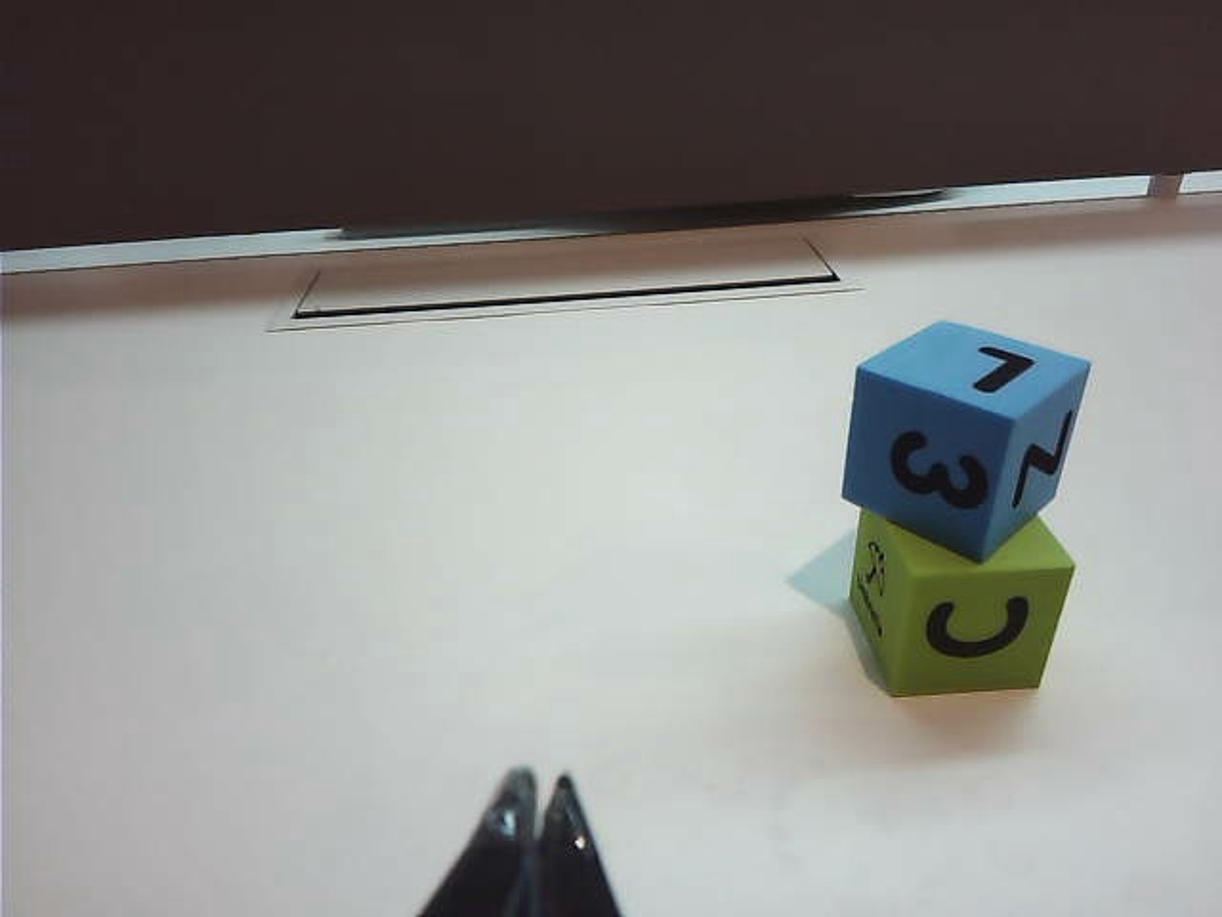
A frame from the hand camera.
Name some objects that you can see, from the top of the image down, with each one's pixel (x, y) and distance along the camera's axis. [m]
blue cube: [961, 434], 0.250 m
green cube: [936, 619], 0.269 m

